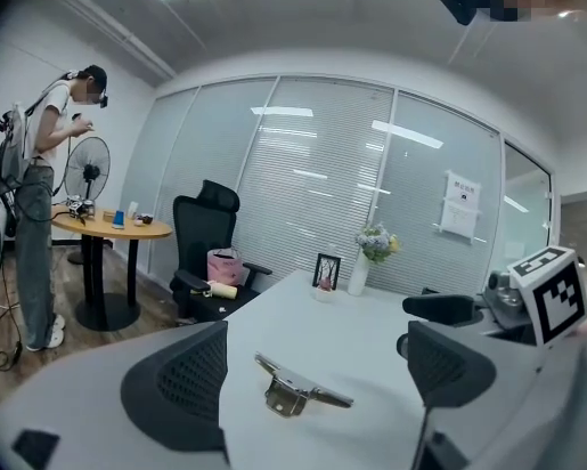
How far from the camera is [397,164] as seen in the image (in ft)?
3.536

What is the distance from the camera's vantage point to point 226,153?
57.47 inches

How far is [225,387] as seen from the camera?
18.7 centimetres

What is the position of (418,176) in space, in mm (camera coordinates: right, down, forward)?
(900, -447, 1031)

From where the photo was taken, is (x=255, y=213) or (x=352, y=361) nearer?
(x=352, y=361)

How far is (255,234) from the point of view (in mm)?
1351

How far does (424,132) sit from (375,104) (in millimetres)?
462

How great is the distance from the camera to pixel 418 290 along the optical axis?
101.1 cm

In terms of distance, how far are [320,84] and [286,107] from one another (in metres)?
0.382

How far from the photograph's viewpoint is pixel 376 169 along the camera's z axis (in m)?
1.116

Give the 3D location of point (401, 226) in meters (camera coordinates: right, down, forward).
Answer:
(0.753, -0.067, 1.062)

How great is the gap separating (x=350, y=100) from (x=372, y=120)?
26.5cm

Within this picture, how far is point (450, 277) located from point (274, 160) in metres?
1.648

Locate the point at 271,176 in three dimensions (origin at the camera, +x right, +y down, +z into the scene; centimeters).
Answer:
(-17.5, -46.0, 133.1)

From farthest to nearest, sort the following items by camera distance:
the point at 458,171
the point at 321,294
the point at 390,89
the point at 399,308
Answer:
the point at 390,89, the point at 458,171, the point at 399,308, the point at 321,294

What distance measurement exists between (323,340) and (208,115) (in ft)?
7.040

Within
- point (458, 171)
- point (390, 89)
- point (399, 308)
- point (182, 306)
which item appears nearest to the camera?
point (399, 308)

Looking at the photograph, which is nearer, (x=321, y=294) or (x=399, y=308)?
(x=321, y=294)

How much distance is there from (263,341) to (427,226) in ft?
4.145

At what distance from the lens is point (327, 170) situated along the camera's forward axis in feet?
3.984

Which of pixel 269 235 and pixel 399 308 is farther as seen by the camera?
pixel 269 235

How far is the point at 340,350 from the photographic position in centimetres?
31.6

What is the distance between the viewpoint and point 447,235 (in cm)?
96.2
